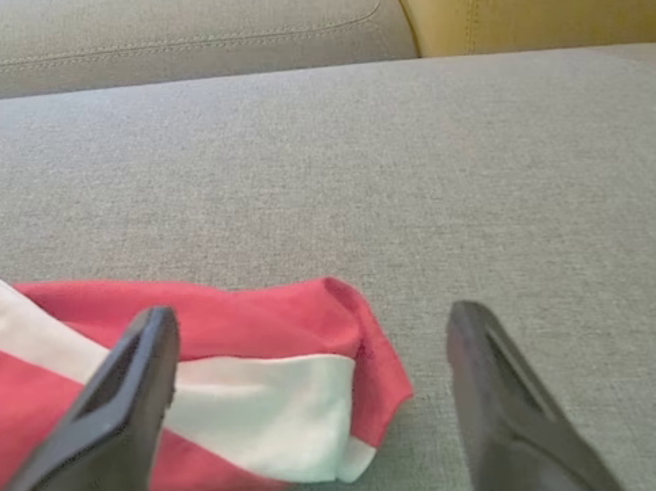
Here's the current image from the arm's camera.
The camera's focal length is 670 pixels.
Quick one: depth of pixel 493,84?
39.6 centimetres.
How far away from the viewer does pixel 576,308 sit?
24.2 centimetres.
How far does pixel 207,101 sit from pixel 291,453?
27.8 centimetres.
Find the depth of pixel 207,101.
40.1 centimetres.
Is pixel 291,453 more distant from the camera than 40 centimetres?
No.
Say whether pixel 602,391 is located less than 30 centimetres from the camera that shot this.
Yes.
